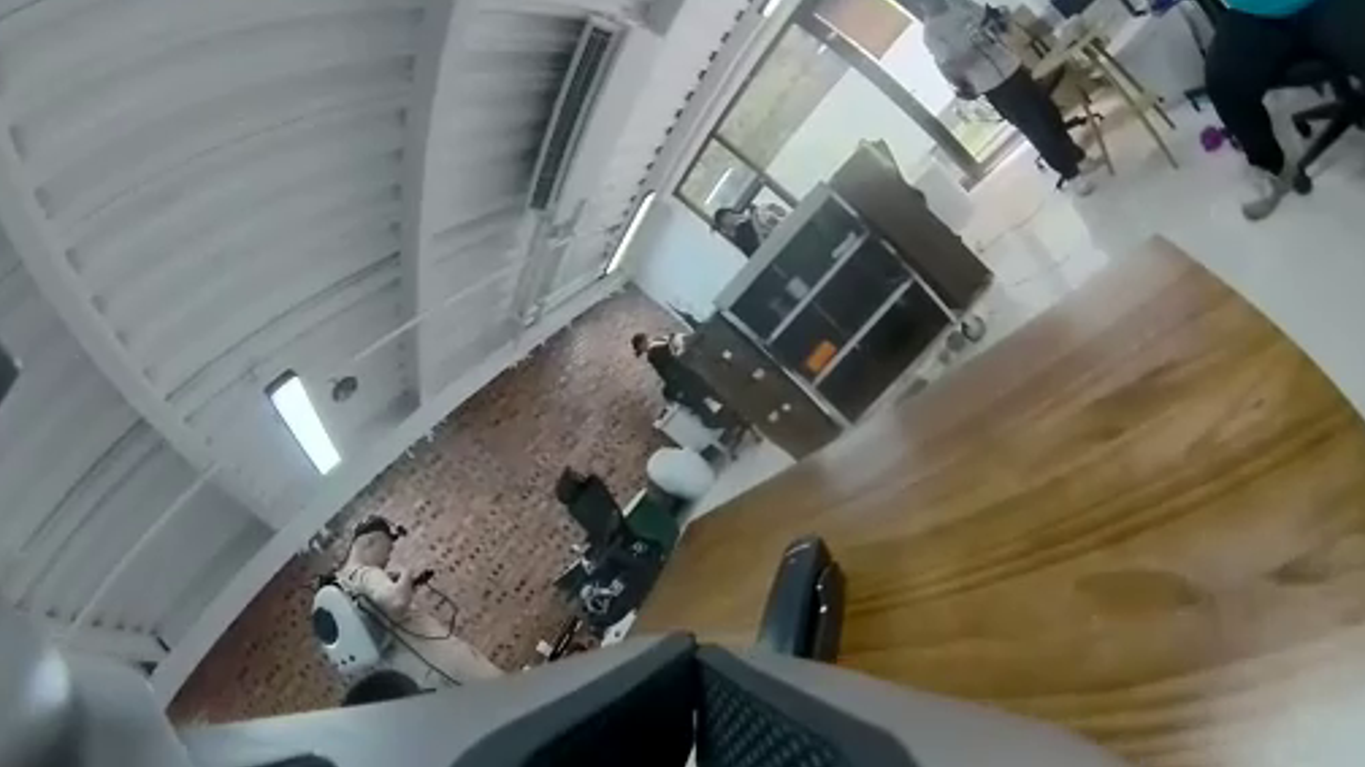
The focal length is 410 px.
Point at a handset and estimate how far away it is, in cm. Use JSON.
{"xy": [803, 600], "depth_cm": 30.9}
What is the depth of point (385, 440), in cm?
282.7
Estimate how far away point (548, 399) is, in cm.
384.1
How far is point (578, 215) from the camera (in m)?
2.978
